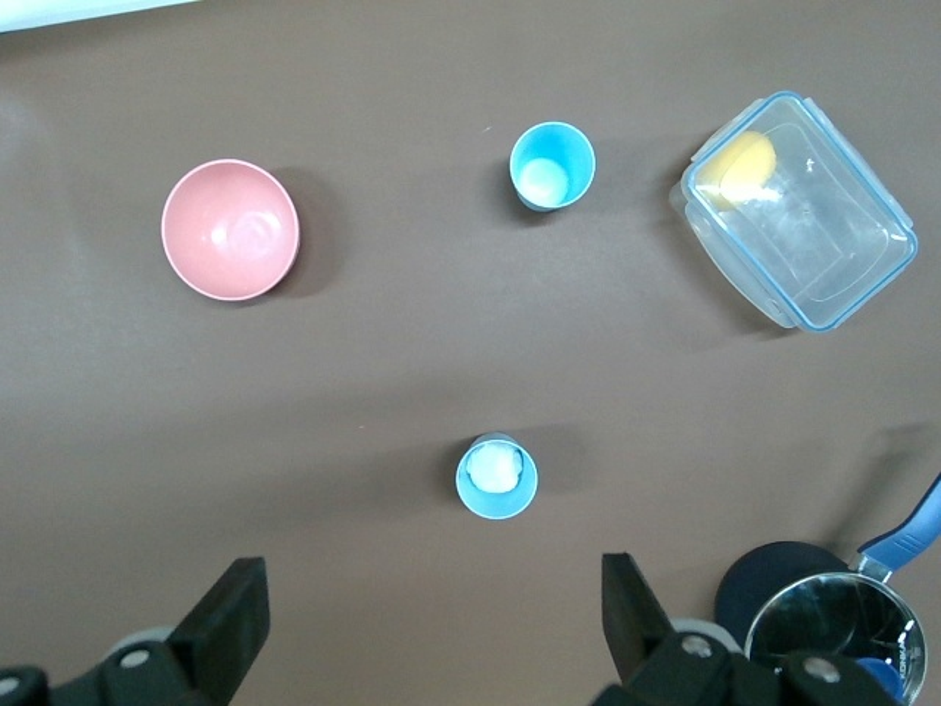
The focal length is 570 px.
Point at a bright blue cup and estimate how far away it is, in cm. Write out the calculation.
Position in the image: (553, 155)
Edge pixels: (552, 122), (552, 209)
Size in the image = 209 − 122 = 87 px
Physical size ≈ 8.5 cm
Distance from the camera = focal length × physical size ÷ size in the image = 570 × 8.5 ÷ 87 = 55.7 cm
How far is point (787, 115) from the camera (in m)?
0.523
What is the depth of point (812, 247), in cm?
55.0
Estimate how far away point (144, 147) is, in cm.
58.9
